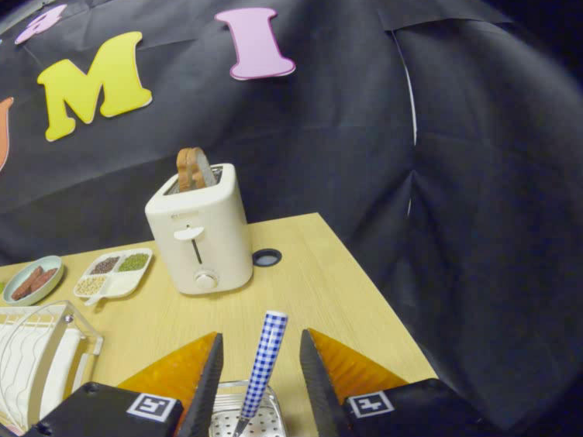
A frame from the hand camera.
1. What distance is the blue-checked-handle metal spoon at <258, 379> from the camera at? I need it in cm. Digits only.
11.0
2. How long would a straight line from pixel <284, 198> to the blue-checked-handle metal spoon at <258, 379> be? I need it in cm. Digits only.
55.5
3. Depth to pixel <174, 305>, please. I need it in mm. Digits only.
321
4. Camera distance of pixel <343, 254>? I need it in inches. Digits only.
16.8
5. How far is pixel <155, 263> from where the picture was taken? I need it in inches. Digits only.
17.3
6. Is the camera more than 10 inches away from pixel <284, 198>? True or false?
true
